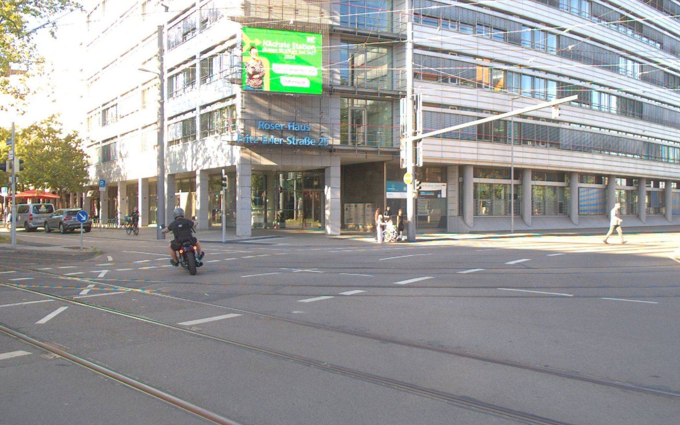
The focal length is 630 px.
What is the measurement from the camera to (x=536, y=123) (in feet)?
146

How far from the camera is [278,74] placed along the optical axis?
114 feet

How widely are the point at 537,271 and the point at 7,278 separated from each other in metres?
11.9

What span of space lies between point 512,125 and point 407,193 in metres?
8.67

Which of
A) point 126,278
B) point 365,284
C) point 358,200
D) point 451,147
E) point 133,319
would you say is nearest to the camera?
point 133,319

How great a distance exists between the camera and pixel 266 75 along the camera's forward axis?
34.5 metres

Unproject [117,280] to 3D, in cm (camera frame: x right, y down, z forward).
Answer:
(-471, 138, 1344)

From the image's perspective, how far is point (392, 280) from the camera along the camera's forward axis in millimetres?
13189

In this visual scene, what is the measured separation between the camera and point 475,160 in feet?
134

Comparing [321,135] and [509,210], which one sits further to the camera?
[509,210]

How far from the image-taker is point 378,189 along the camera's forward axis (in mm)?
40340

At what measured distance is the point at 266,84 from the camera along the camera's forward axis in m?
34.5

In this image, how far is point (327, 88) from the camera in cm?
3677

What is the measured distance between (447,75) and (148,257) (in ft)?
83.6

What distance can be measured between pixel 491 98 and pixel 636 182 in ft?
76.1

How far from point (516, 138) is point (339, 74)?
46.3ft

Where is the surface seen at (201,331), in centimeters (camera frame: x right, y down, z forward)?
(-165, 136, 753)

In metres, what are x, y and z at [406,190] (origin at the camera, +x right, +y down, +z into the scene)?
(4.28, -1.39, 40.59)

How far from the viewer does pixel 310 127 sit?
3664 centimetres

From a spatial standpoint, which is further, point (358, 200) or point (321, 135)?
point (358, 200)

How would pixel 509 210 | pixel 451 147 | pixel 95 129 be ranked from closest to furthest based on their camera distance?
1. pixel 451 147
2. pixel 509 210
3. pixel 95 129

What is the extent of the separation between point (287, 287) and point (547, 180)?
38847mm

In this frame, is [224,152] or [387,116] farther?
[387,116]
